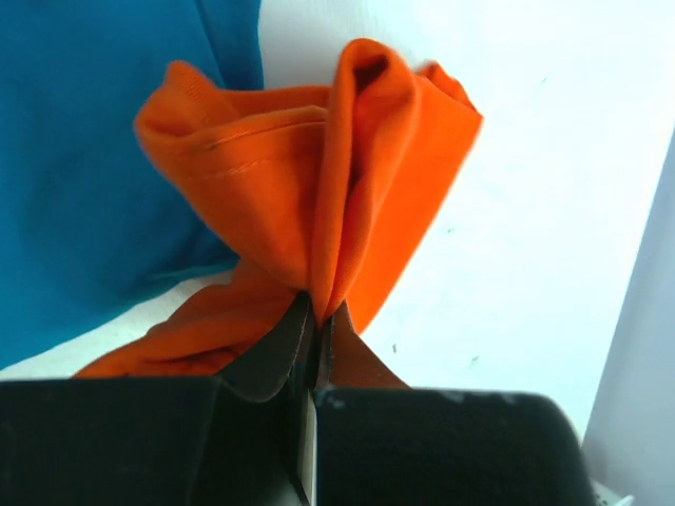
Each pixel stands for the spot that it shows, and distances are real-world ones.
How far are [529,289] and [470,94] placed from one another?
24.1cm

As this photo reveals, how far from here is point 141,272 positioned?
0.230 m

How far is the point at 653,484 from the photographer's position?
27.78 inches

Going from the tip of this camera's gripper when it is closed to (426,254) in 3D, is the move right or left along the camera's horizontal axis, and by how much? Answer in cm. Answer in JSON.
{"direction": "right", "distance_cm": 8.1}

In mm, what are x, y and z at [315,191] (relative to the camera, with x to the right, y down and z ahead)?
(-7, -23, 144)

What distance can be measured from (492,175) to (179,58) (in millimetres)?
247

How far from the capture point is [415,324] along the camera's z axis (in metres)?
0.384

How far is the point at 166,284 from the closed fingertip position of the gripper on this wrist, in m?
0.135

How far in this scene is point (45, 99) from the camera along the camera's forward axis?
0.176 m

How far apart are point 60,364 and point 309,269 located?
205mm

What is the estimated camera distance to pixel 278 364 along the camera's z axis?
84 millimetres

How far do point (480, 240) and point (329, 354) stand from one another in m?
0.309

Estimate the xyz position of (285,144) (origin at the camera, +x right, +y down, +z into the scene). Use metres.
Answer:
(-0.017, -0.038, 0.140)

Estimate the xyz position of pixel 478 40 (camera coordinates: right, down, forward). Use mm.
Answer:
(94, -143, 270)

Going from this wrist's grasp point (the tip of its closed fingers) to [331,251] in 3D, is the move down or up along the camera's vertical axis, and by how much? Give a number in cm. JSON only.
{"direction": "up", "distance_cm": 1.9}

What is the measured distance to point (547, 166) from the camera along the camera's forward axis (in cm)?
35.9

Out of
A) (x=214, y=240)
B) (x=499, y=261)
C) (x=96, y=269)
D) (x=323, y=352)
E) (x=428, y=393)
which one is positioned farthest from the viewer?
(x=499, y=261)

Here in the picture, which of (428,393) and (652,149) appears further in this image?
(652,149)

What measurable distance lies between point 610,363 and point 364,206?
2.313 feet

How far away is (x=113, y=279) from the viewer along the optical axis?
224 mm

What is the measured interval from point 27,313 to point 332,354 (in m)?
0.198

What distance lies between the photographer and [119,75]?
184 mm

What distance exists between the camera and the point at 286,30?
217 mm

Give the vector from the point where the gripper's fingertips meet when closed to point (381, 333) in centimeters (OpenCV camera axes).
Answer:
(4.6, 5.0, 21.9)

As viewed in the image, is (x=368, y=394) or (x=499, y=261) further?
(x=499, y=261)

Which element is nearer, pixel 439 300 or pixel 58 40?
pixel 58 40

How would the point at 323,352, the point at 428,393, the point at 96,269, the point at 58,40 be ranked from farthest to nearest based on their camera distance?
1. the point at 96,269
2. the point at 58,40
3. the point at 323,352
4. the point at 428,393
